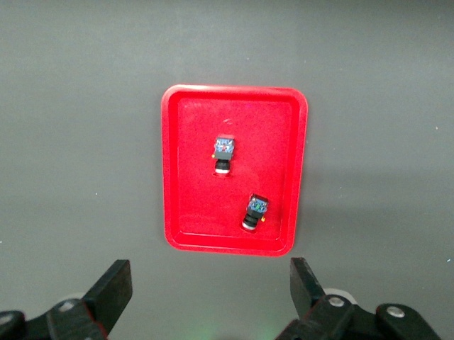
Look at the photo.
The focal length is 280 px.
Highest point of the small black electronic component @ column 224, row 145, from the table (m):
0.037
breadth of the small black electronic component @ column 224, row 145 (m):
0.033
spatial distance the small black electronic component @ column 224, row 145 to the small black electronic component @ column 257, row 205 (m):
0.133
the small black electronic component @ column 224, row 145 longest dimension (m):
0.070
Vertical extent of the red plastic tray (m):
0.024
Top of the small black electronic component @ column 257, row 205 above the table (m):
0.032
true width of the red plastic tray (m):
0.264
